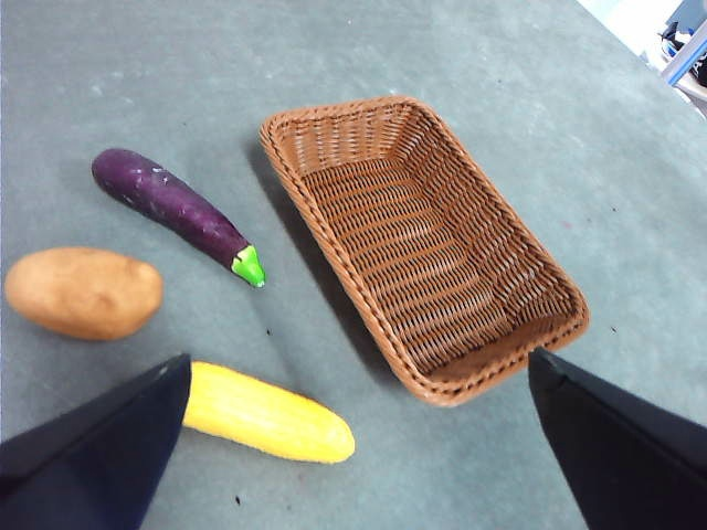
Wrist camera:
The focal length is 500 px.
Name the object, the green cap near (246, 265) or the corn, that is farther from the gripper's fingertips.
the green cap
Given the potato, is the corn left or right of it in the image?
right
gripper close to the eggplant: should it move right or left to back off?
right
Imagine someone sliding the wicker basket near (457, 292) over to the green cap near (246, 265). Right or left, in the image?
left
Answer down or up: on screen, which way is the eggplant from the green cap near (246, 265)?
up
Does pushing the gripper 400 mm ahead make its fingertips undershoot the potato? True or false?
false
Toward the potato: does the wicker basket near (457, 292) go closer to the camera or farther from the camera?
closer
